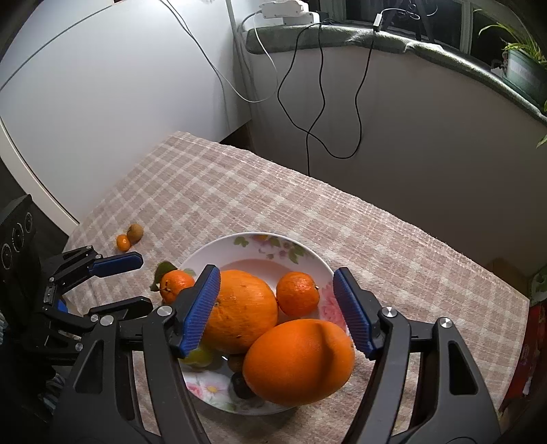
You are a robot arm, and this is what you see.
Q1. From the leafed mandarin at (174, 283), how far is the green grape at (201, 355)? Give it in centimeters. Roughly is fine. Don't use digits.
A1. Seven centimetres

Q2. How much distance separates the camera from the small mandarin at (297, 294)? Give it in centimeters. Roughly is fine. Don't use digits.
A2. Fifteen centimetres

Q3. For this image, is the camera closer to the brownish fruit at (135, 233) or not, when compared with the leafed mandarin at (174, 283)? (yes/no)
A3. No

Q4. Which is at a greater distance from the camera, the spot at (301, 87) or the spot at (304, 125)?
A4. The spot at (304, 125)

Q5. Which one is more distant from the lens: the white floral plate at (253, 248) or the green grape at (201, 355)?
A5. The white floral plate

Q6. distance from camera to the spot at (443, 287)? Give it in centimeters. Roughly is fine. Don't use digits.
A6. Eighteen centimetres

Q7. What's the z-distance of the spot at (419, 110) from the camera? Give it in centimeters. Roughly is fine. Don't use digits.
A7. Thirty-three centimetres

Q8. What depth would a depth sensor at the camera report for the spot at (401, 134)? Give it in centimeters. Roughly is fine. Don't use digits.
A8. Forty centimetres

